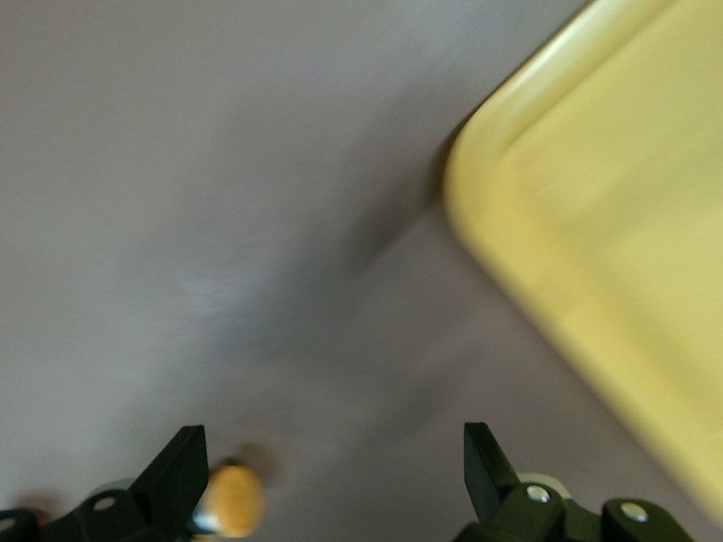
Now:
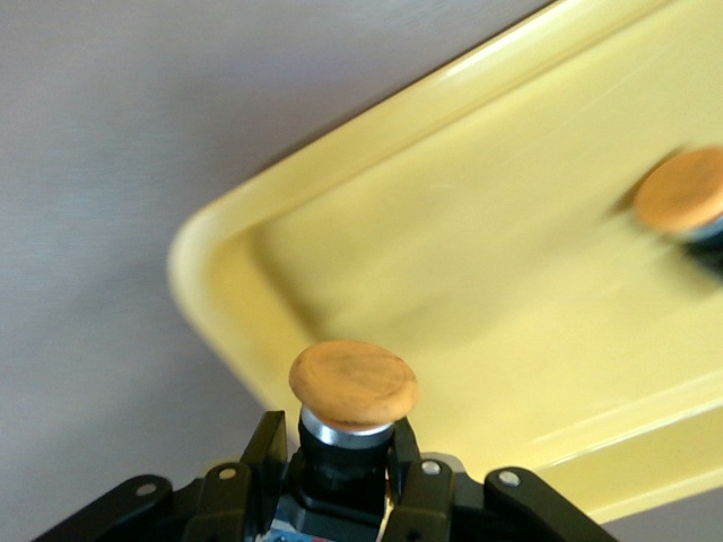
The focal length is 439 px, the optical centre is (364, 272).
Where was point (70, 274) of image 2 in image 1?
[329, 241]
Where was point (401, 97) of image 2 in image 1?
out of view
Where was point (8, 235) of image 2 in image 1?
[274, 212]
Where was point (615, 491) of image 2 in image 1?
out of view
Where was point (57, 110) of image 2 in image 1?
[316, 72]
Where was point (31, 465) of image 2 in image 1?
[294, 460]
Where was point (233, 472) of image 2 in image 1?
on the gripper
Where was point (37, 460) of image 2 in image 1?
[299, 453]
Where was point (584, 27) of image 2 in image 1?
out of view
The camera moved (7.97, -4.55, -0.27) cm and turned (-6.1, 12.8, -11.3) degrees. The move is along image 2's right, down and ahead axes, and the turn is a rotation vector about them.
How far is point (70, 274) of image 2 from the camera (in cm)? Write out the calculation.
Same point in image 1: (329, 241)
Lens distortion: small
With the camera's turn undone = (329, 241) rotated by (6.1, -12.8, 11.3) degrees = (238, 175)
Disparity in x = 238 - 70 = 168 px
Pixels from centre = 238 - 364 = -126 px
Depth = (focal length · move right - pixels from centre · move ahead) / disparity = (439 · 7.97 - (-126) · (-0.27)) / 168 = (3498.83 - 34.02) / 168 = 3464.81 / 168 = 20.6 cm
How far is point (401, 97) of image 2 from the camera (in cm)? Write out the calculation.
Same point in image 1: out of view, so can't triangulate
Estimated depth ≈ 14.7 cm
